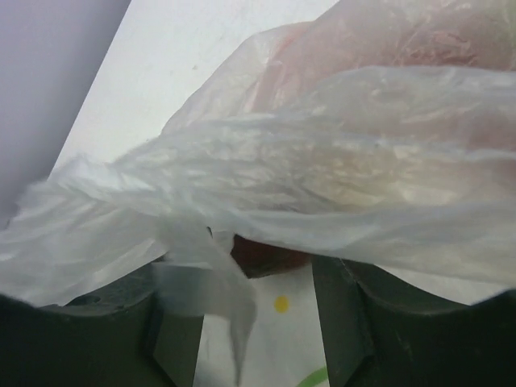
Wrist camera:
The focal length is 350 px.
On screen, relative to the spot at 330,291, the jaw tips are higher.
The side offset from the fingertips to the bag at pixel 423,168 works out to 8.1 cm right.
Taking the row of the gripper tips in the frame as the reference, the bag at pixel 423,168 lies above it.
